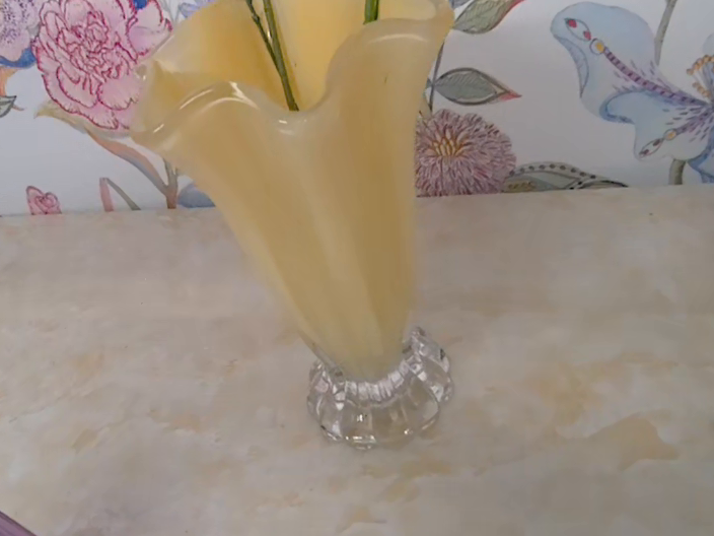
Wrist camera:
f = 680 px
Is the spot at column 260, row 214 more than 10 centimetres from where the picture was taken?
yes
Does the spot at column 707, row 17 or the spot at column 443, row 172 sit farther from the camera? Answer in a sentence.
It's the spot at column 443, row 172.
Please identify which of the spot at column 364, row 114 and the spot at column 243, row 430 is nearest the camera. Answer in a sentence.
The spot at column 364, row 114 is nearer.
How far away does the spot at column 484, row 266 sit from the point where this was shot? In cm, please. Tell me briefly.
50.4 centimetres or so.
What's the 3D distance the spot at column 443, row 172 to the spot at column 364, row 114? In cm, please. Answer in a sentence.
It comes to 30.4 centimetres.
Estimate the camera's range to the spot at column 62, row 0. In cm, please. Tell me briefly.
Roughly 55.1 centimetres.
